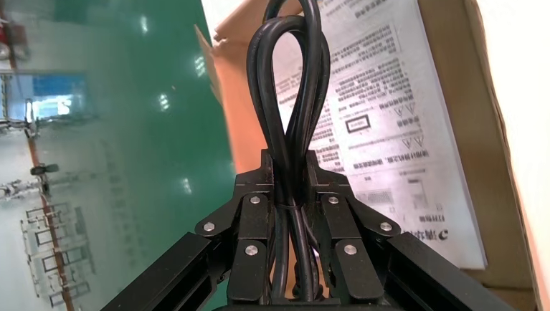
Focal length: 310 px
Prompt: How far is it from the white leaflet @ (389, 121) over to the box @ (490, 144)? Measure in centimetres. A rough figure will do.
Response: 6 cm

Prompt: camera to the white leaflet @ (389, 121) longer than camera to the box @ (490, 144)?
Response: yep

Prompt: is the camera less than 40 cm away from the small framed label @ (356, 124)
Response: yep

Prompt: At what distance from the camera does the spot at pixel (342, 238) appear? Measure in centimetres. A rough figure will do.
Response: 10 cm

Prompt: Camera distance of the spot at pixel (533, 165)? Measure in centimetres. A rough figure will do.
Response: 17 cm

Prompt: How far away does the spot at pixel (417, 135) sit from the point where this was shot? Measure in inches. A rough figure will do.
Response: 8 in

